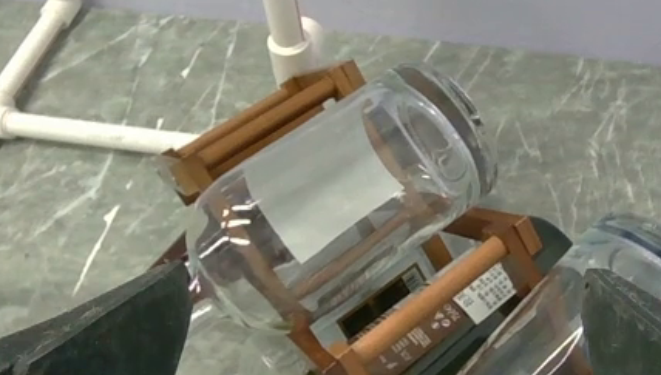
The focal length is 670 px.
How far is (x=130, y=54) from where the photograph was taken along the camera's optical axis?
81.2 centimetres

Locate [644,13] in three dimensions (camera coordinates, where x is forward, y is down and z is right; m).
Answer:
(0.657, -0.180, 0.324)

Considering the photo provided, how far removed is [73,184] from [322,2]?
33.1cm

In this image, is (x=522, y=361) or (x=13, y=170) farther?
(x=13, y=170)

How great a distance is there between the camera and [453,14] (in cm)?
73.1

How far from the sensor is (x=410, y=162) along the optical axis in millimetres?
350

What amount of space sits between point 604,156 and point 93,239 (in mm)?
504

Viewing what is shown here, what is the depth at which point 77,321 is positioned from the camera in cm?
10.9

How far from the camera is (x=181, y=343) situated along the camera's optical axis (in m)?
0.15

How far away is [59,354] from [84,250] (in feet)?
1.95

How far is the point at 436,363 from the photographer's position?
1.191 ft

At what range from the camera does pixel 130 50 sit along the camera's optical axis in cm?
81.7

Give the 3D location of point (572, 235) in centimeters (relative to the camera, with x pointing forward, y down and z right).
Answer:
(59.6, 4.4, 22.3)

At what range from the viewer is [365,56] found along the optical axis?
2.500 ft

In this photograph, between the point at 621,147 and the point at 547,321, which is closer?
the point at 547,321

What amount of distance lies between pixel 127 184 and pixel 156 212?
50mm

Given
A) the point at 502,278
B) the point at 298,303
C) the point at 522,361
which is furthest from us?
the point at 502,278

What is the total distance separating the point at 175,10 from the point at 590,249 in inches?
26.29

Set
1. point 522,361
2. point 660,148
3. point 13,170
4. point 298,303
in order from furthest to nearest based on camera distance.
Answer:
1. point 13,170
2. point 660,148
3. point 298,303
4. point 522,361

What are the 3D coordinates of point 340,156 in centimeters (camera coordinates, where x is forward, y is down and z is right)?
(34.5, -1.6, 0.6)

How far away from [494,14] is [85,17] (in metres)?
0.50

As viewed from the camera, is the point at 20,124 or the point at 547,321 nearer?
the point at 547,321

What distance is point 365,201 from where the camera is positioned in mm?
342
